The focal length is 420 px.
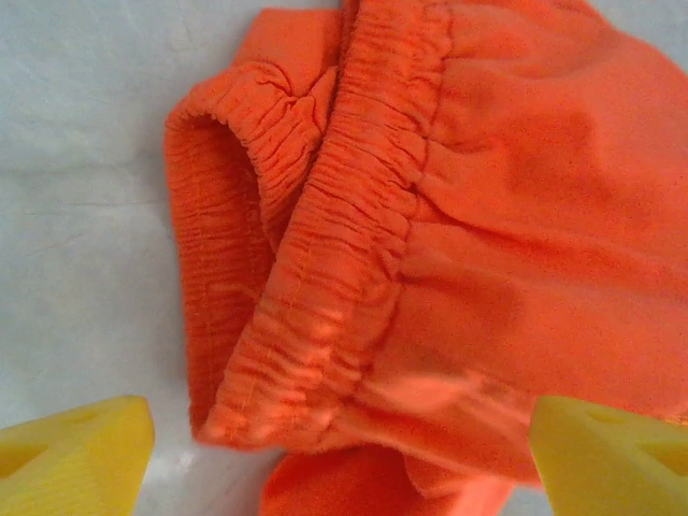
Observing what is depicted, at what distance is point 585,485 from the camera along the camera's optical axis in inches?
2.93

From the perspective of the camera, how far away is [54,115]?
139 millimetres

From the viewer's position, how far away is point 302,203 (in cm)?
14.4

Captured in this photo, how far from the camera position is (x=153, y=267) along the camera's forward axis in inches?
6.42

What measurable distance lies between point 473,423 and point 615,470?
6.5 centimetres

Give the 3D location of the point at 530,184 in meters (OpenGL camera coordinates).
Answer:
(0.079, 0.031, -0.172)

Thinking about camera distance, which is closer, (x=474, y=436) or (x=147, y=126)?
(x=474, y=436)

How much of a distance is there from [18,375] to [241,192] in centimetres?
9.9

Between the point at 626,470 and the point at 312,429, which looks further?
the point at 312,429

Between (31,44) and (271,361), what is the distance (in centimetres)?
12.7

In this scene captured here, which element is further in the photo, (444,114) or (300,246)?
(444,114)

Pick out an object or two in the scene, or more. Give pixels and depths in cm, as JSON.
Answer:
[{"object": "gathered waistband", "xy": [366, 215], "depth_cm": 14.6}]

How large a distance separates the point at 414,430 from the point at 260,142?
0.349 ft

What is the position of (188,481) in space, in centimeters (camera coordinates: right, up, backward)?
(-6.5, -9.7, -18.3)

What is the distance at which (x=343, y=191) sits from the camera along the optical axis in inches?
5.74

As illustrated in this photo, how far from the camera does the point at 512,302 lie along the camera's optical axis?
4.96 inches

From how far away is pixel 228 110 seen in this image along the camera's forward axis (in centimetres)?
13.6

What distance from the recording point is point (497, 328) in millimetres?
124
